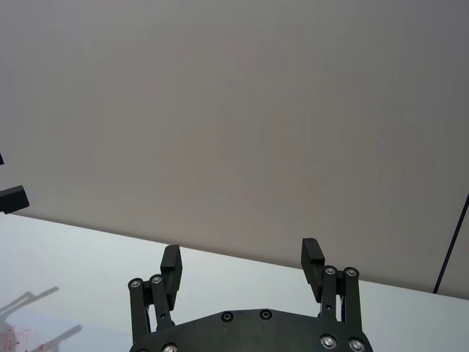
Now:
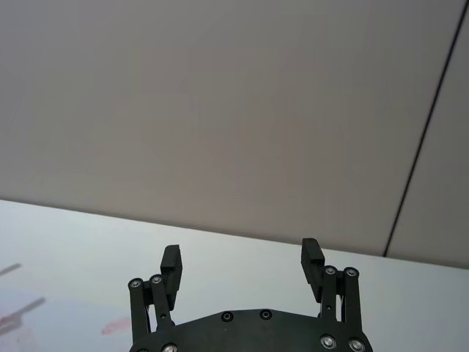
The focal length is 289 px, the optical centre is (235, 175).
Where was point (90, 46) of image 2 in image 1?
[132, 74]
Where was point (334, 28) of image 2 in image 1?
[380, 54]
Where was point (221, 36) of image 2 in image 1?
[262, 64]
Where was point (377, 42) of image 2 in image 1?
[428, 69]
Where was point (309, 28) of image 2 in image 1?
[353, 55]
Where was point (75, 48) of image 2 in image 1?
[118, 76]
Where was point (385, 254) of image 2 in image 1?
[434, 292]
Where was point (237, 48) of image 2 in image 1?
[278, 76]
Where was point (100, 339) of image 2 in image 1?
out of view
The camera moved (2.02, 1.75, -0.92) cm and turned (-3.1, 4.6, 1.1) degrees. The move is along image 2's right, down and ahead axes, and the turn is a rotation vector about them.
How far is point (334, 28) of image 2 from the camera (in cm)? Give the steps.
In image 1: (380, 54)
Lens distortion: small
Without the rotation = (380, 54) rotated by (3.1, -4.6, -1.1) degrees = (353, 37)
Parallax in x = 353 − 334 = 19 px
Pixels from centre = 353 − 235 = 118 px
Depth = (focal length × move right − pixels from centre × move ahead) / parallax = (289 × 2.02 − 118 × (-0.92)) / 19 = (583.78 − (-108.56)) / 19 = 692.34 / 19 = 36.4 cm
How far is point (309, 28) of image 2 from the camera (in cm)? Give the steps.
In image 1: (353, 55)
Lens distortion: small
Without the rotation = (353, 55) rotated by (3.1, -4.6, -1.1) degrees = (327, 38)
Parallax in x = 327 − 309 = 18 px
Pixels from centre = 327 − 235 = 92 px
Depth = (focal length × move right − pixels from centre × move ahead) / parallax = (289 × 2.02 − 92 × (-0.92)) / 18 = (583.78 − (-84.64)) / 18 = 668.42 / 18 = 37.1 cm
